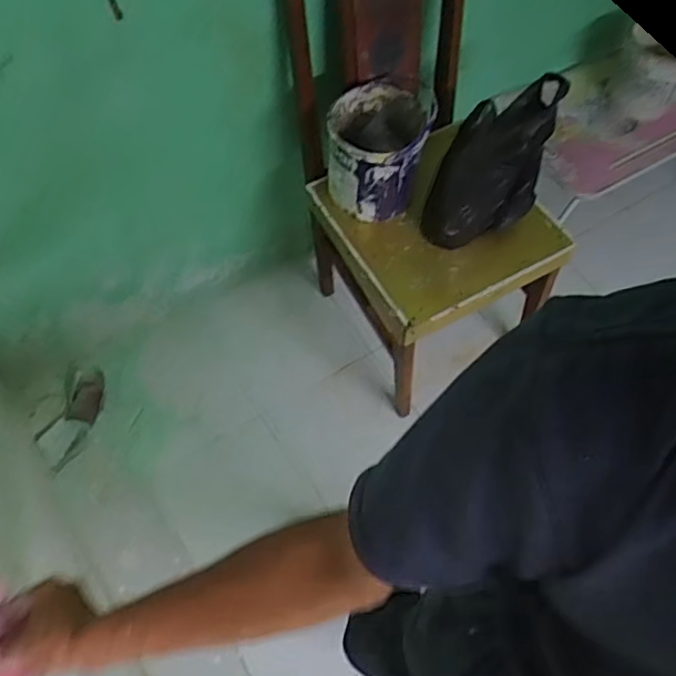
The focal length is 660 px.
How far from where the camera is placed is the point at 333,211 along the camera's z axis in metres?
1.296

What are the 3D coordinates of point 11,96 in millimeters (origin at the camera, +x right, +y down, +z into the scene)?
(-563, -416, 1139)

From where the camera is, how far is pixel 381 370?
1.539m

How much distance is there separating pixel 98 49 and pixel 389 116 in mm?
543

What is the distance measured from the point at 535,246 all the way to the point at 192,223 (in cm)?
80.1

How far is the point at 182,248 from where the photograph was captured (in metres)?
1.625

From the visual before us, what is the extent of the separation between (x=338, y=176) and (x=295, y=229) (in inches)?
19.12

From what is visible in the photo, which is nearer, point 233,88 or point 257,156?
point 233,88

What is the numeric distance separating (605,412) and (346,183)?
3.400 ft

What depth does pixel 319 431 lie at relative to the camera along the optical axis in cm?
151.9

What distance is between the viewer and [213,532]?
1.448 metres

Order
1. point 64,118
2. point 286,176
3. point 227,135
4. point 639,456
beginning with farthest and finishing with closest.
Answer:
point 286,176 → point 227,135 → point 64,118 → point 639,456

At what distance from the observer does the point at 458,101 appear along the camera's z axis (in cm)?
159.9

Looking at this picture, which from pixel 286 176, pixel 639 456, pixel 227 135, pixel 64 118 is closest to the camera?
pixel 639 456

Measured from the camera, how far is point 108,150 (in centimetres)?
131.2

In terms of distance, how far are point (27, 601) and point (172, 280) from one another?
38.99 inches

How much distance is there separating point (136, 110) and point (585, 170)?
3.535ft

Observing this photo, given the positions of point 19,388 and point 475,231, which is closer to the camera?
point 475,231

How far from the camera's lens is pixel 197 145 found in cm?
138.8

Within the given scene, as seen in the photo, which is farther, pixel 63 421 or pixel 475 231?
pixel 63 421

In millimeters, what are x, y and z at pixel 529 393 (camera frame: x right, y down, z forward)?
(76, 22, 264)

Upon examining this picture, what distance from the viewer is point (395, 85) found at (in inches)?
48.96

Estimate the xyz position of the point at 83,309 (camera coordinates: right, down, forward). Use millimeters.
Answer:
(-560, -62, 1452)
